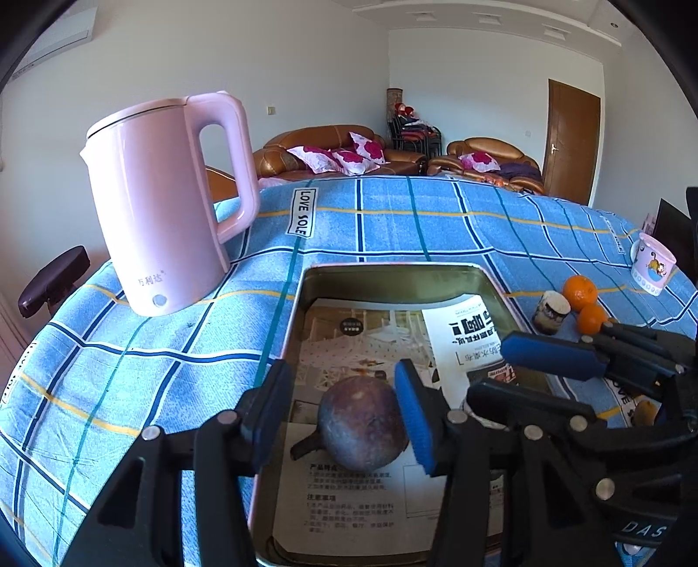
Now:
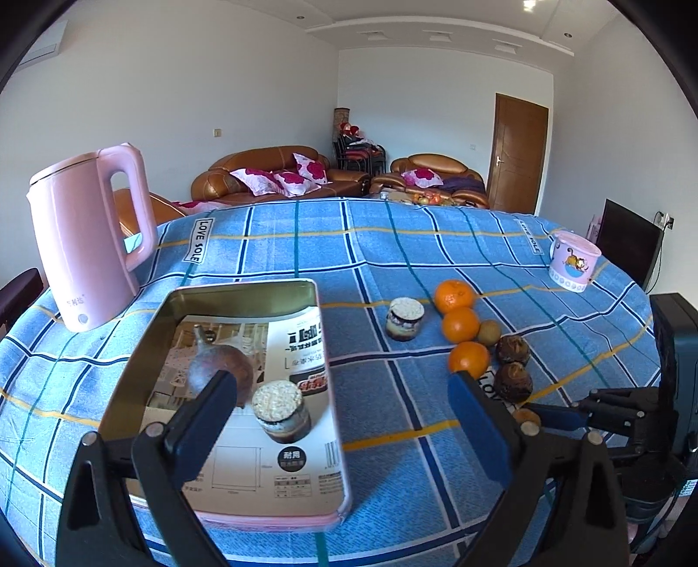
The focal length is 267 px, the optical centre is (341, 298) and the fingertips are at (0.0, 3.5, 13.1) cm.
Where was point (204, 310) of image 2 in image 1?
[340, 293]
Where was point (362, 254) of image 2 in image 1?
[487, 240]
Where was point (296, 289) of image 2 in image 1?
[453, 274]
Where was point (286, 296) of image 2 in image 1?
[438, 281]
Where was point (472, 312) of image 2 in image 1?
[598, 308]
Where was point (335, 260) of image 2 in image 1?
[461, 243]
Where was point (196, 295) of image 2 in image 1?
[336, 274]
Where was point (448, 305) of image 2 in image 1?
[579, 300]
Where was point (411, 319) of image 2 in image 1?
[563, 314]
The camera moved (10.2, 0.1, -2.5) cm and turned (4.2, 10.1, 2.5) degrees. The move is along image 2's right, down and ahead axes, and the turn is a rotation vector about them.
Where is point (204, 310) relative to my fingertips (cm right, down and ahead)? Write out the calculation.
In image 1: (340, 293)
Lens distortion: too large to triangulate
Depth ≈ 24.9 cm
Right of the camera ≈ -14.0 cm
Down from the camera ≈ 1.3 cm
Offset = (right, down, depth) - fingertips = (-14.0, 1.3, 24.9) - (0.0, 3.5, 13.1) = (-14.0, -2.2, 11.8) cm
Is that point where the fingertips would close? no
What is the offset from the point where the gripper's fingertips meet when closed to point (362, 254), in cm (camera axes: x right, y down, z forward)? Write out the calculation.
In image 1: (487, 240)
Lens distortion: too large to triangulate
Depth ≈ 36.6 cm
Right of the camera = (x - centre x) · depth / focal length = (362 - 341) · 36.6 / 267 = 2.9 cm
Down from the camera = (y - centre y) · depth / focal length = (254 - 298) · 36.6 / 267 = -6.0 cm
Offset = (right, down, depth) - fingertips = (2.9, -6.0, 36.6) - (0.0, 3.5, 13.1) = (2.9, -9.5, 23.5) cm
Is that point where the fingertips would close? no
